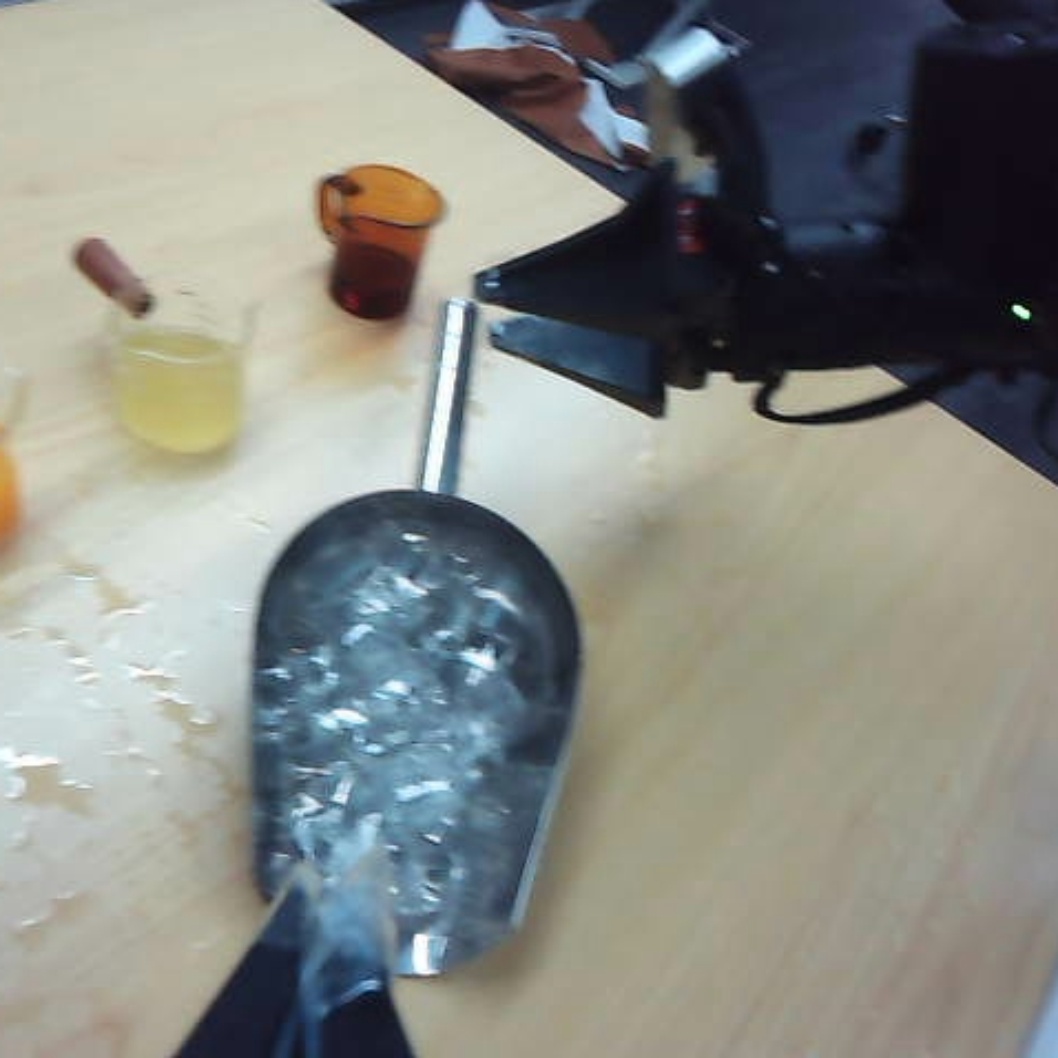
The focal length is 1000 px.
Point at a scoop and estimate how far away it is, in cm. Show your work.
Location: (417, 676)
Endpoints: (256, 625), (579, 646)
Size in the image = √((579 - 256)² + (646 - 625)²) = 324 px
True size ≈ 12.0 cm
Depth = focal length × true size / size in the image = 1000 × 12.0 / 324 = 37.0 cm
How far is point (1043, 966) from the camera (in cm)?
38.5
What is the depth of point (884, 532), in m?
0.532
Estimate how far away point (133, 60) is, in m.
0.683
